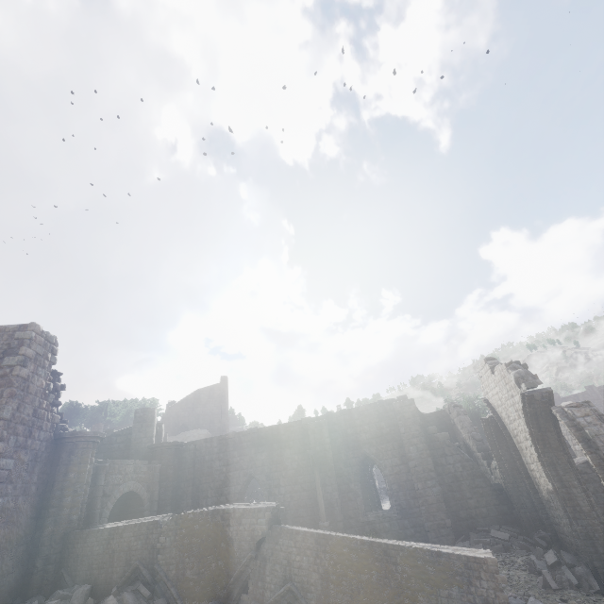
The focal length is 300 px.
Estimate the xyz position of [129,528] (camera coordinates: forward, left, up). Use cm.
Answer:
(1175, 670, -879)

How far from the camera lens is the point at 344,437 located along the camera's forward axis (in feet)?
62.3

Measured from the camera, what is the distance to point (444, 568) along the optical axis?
7789mm

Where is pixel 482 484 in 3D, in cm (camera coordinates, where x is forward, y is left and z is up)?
(1611, -964, -974)

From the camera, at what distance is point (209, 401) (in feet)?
179

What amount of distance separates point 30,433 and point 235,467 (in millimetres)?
11408

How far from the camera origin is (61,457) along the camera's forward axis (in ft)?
46.0

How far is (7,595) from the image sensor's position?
11.1m

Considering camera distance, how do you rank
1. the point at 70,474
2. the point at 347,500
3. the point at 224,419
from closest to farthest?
the point at 70,474 → the point at 347,500 → the point at 224,419

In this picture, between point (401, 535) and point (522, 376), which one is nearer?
point (522, 376)

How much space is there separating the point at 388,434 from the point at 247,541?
11222 millimetres

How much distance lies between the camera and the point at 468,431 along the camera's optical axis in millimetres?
21422

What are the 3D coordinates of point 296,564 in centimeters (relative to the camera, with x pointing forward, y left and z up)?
(896, 15, -780)

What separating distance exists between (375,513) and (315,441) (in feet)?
16.3

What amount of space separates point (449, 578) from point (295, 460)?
1257 cm

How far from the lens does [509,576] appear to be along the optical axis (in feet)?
34.2

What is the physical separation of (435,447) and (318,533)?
11.1 m

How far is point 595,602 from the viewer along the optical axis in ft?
28.1

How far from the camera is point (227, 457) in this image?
803 inches

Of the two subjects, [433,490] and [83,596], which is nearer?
[83,596]

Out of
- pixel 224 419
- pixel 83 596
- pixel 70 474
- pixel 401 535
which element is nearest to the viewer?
pixel 83 596

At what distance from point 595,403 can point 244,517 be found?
62422mm
